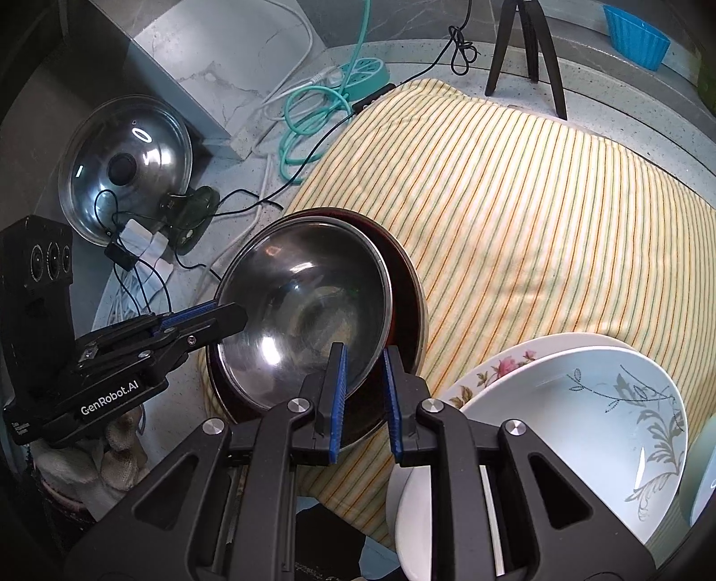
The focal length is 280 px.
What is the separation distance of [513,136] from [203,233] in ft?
1.48

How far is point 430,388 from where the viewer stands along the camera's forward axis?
0.17 meters

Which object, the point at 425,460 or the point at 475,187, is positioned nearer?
the point at 425,460

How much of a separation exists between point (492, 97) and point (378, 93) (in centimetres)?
15.8

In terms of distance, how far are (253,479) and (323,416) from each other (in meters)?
0.03

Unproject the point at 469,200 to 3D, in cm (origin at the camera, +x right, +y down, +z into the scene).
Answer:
(9.0, -6.8, 20.6)

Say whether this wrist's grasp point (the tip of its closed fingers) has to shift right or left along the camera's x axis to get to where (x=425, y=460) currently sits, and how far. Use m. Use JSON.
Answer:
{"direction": "right", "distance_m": 0.018}

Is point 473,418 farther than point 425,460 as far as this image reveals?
Yes

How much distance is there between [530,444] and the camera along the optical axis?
5.5 centimetres

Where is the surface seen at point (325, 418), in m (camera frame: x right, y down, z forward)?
(-0.010, 0.040, 0.073)

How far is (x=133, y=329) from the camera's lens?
0.435 feet

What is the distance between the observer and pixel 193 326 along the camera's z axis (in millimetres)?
132

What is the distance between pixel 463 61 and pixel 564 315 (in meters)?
0.42

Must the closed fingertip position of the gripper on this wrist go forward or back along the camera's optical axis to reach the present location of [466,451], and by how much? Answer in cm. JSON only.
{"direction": "back", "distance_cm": 7.2}

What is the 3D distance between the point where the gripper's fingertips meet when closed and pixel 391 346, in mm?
20

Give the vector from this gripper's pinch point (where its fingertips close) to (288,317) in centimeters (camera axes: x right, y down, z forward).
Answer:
(-4.8, -1.4, 4.9)

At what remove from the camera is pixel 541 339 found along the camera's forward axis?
131mm

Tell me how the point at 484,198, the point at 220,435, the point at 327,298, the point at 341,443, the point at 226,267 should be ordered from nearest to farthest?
the point at 220,435
the point at 341,443
the point at 327,298
the point at 484,198
the point at 226,267

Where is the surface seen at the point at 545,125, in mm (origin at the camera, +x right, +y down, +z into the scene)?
(192, -164, 202)

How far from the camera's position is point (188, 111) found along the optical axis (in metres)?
0.36

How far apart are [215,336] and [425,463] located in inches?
5.01

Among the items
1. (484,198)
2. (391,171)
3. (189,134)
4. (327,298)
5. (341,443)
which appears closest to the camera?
(341,443)

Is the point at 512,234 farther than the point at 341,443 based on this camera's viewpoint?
Yes

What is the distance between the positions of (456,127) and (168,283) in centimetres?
48.1

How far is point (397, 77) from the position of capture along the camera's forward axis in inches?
14.45

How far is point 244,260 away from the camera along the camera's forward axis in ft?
0.55

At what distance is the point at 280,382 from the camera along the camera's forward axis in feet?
0.52
